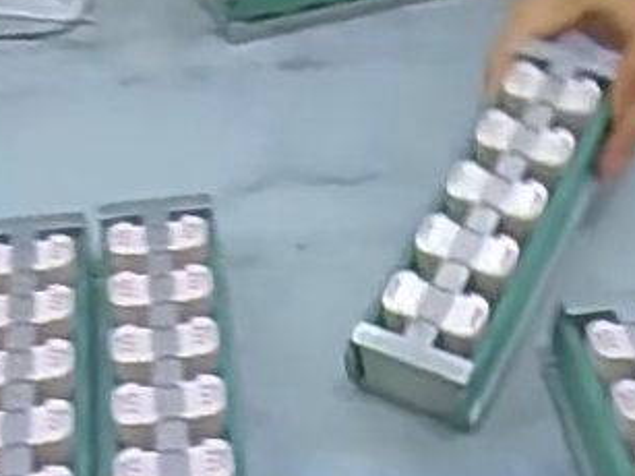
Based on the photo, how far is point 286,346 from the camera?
551 millimetres

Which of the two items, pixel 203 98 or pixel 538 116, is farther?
pixel 203 98

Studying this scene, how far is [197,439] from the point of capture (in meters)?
0.454

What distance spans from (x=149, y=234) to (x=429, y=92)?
0.229m

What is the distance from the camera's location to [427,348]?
487mm

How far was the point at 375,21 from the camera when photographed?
2.477 feet

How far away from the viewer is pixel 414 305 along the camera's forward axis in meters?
0.500

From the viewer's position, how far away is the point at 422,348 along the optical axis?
1.598ft

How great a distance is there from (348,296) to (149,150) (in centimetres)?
18.9

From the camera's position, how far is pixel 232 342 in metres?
0.551

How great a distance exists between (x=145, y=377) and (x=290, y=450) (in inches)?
2.86

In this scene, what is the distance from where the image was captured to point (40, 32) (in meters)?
0.756

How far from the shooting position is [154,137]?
707 mm

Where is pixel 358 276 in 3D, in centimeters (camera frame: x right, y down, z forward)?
(2.1, 1.9, 58.5)

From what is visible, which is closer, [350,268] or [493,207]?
[493,207]

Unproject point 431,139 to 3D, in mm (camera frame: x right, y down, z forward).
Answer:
(64, -56, 668)

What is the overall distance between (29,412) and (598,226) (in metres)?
0.308

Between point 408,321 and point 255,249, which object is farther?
point 255,249

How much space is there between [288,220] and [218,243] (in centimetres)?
4.2

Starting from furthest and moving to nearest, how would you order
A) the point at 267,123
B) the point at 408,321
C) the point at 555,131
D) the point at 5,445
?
the point at 267,123
the point at 555,131
the point at 408,321
the point at 5,445

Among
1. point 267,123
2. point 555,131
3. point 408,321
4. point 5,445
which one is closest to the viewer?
point 5,445

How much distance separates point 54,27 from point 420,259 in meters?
0.349

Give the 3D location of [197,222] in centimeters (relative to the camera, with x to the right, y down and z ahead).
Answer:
(-5.6, -0.7, 54.8)
